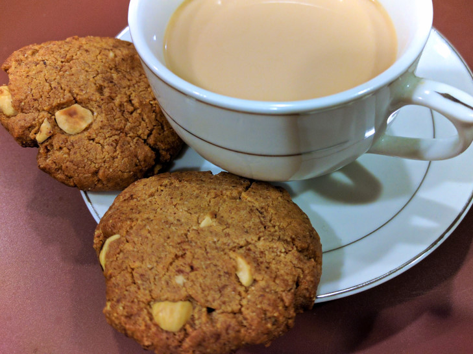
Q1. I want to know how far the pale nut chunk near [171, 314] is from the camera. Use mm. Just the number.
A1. 183

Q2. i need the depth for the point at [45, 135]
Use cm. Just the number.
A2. 22.1

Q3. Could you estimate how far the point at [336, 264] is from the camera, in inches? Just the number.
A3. 8.3

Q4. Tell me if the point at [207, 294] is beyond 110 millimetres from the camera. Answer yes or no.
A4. yes

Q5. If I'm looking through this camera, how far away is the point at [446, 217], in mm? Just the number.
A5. 214

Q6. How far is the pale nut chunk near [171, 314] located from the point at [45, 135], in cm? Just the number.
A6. 8.6

